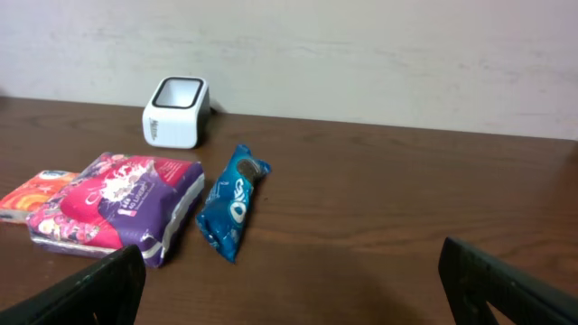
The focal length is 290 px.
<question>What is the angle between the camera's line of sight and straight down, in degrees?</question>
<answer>Around 58 deg.</answer>
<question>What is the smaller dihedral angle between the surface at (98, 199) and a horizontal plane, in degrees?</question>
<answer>Around 4 deg.</answer>
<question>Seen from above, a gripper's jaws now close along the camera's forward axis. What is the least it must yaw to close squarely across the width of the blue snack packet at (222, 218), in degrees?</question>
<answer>Around 81 deg.</answer>
